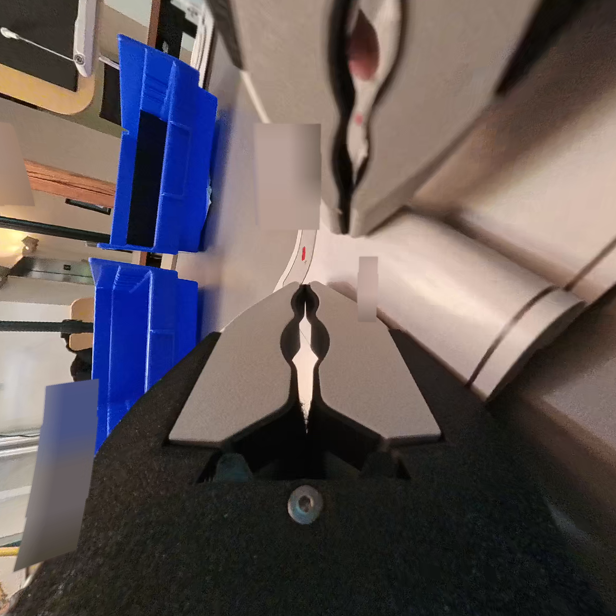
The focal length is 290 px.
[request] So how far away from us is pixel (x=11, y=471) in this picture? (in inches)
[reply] about 171.2 in
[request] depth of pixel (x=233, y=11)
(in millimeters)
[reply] about 60 mm
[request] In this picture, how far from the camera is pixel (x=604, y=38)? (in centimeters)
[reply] about 6.9 cm
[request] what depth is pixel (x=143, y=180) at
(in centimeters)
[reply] about 42.0 cm
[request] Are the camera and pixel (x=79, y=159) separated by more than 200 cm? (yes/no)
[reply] yes
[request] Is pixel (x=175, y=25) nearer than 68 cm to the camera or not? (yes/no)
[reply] no
